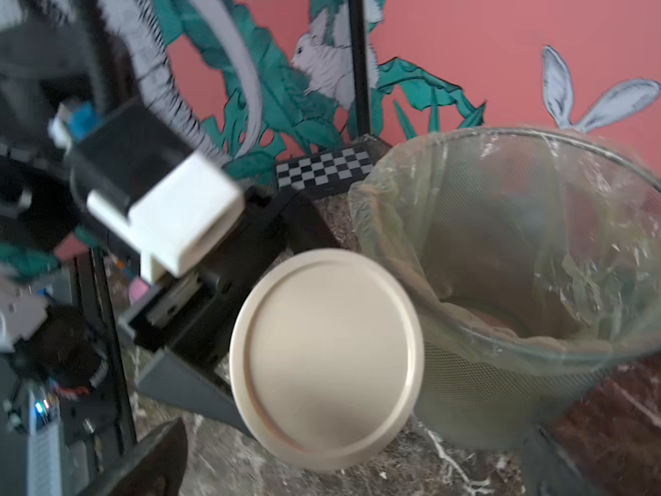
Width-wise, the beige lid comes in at 7.9 centimeters.
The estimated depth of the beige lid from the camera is 14.1 centimeters.
